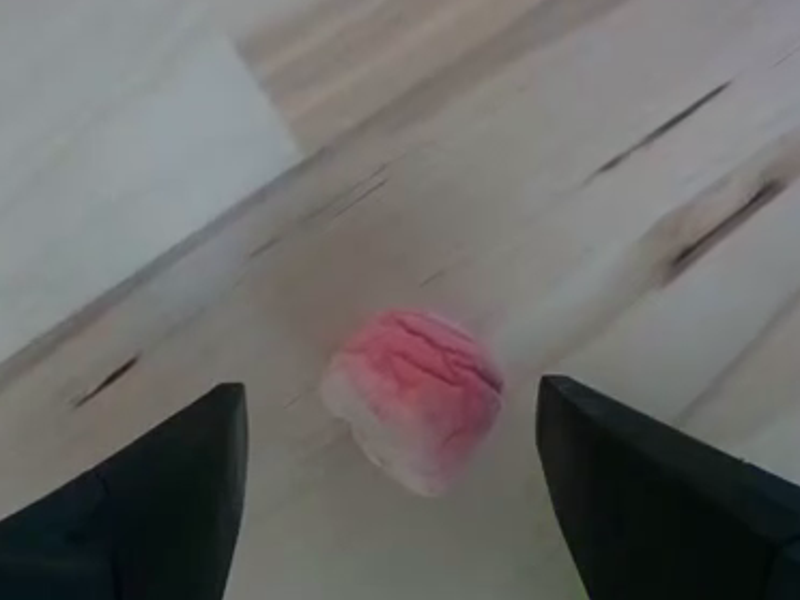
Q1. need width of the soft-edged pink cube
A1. Approx. 2.7cm

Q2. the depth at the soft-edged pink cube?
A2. Approx. 11.0cm

